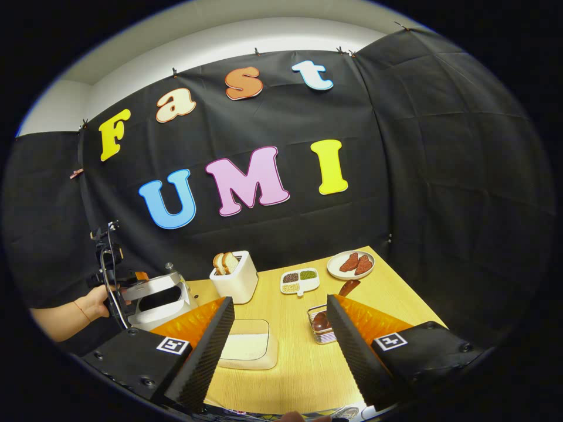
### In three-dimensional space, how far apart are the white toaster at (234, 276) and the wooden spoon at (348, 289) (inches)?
15.7 inches

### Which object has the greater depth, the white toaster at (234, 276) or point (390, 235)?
point (390, 235)

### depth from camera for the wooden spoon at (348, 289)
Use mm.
408 millimetres

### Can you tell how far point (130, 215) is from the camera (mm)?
796 millimetres

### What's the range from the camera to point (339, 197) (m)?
0.950 metres

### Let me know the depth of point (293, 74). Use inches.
31.4 inches

